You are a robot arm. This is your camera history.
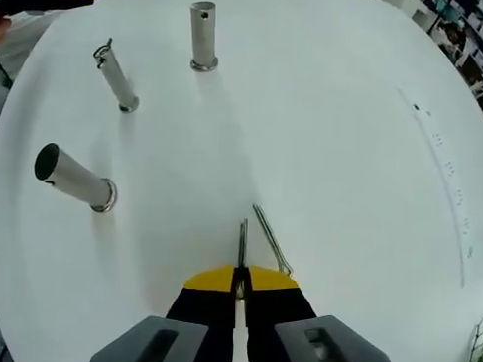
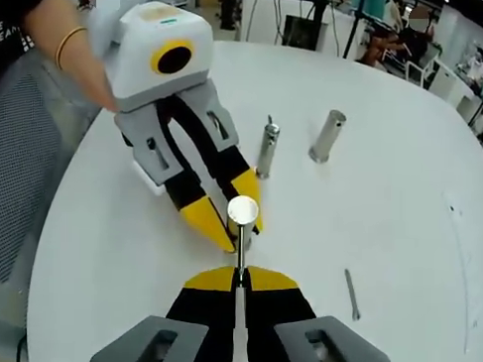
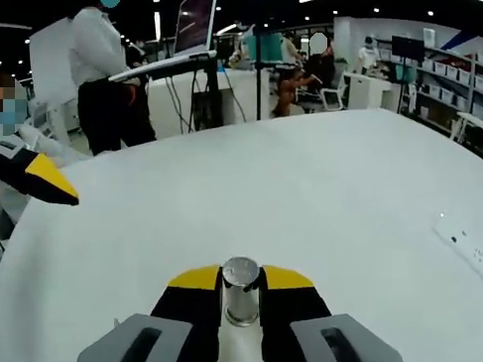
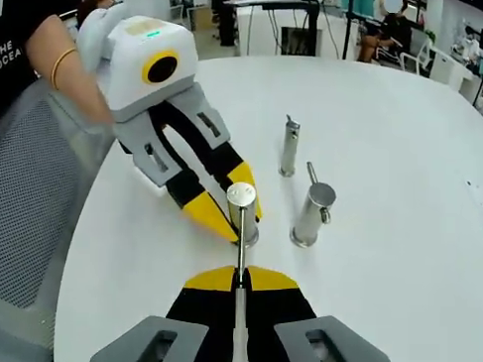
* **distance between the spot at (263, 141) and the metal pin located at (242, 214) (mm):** 154
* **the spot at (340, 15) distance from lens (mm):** 1295
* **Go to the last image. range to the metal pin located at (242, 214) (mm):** 132
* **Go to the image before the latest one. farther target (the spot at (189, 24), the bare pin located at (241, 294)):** spot at (189, 24)
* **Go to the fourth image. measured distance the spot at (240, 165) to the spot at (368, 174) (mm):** 165
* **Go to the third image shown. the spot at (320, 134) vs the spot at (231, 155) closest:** spot at (231, 155)
